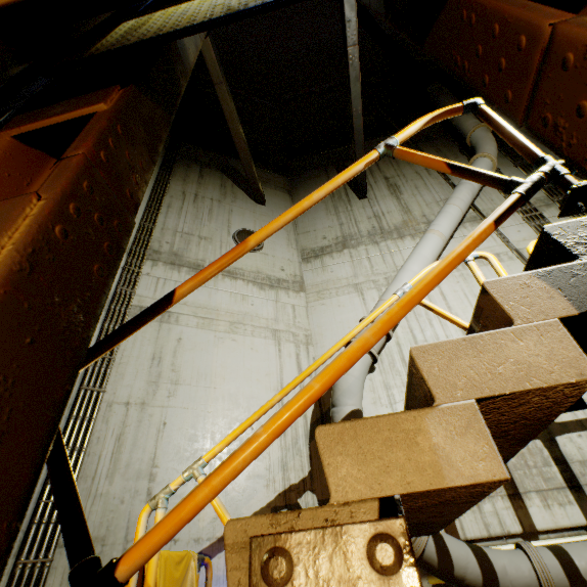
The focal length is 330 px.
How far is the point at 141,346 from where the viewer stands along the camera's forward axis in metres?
5.67

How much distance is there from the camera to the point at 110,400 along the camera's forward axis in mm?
4935

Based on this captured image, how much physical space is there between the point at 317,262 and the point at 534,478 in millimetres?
6145

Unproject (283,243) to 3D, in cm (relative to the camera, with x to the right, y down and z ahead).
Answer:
(-27, -138, 917)

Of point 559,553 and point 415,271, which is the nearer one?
point 559,553

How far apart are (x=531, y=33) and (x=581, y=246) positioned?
920 millimetres

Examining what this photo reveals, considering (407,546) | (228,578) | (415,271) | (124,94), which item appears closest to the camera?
(407,546)

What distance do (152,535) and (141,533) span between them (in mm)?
2089

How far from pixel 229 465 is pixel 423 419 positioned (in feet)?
2.35

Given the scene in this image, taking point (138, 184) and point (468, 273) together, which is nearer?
point (138, 184)

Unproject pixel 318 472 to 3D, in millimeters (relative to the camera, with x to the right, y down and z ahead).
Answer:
(420, 2998, 5399)

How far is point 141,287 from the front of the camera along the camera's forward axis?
6.44 m

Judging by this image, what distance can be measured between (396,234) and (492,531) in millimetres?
6550

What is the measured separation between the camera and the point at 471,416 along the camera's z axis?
1.05 meters

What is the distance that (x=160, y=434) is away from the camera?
4.88 metres

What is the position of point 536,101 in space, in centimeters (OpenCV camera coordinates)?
(67, -53, 90)

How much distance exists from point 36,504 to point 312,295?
238 inches

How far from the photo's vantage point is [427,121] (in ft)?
8.32

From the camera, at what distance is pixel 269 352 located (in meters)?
6.61

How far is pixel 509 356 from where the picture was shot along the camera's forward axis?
1.14m

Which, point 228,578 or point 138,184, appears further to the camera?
point 138,184

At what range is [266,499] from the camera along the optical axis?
485cm

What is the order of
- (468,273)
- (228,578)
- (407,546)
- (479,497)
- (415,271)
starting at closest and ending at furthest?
(407,546) → (228,578) → (479,497) → (415,271) → (468,273)
